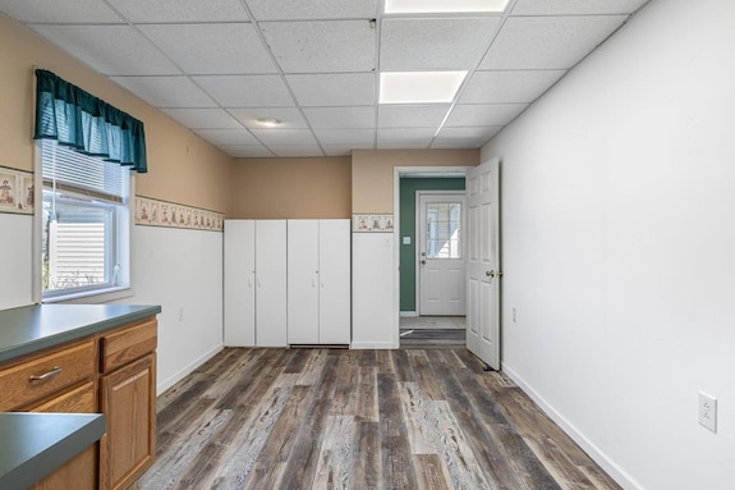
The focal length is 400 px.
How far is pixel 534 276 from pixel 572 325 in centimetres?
62

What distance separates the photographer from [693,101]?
1.58 m

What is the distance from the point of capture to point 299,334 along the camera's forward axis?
4583 millimetres

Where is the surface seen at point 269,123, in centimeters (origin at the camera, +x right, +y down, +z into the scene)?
(-89, -109, 358)

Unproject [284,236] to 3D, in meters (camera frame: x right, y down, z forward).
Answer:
(-0.95, -0.10, 4.55)

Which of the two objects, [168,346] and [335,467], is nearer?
[335,467]

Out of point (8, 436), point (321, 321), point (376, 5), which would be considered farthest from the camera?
point (321, 321)

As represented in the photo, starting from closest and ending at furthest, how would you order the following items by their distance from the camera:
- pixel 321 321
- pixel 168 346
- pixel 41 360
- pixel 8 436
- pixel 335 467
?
pixel 8 436 < pixel 41 360 < pixel 335 467 < pixel 168 346 < pixel 321 321

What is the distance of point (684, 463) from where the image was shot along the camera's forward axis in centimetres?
166

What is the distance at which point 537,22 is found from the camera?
1.97 metres

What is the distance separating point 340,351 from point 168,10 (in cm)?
358

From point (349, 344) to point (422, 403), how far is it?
5.46 ft

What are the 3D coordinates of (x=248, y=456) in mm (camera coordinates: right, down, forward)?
(-670, 1183, 2279)

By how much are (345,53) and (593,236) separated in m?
1.73

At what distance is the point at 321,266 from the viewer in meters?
4.56

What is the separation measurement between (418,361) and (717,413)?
281 cm

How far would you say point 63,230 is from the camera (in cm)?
229

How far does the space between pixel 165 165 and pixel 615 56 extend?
127 inches

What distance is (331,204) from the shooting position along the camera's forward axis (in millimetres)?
4977

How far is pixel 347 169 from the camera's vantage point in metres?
4.96

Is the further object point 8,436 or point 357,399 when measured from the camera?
point 357,399

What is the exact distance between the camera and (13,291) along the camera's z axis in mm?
1857

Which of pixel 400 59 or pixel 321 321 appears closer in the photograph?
pixel 400 59
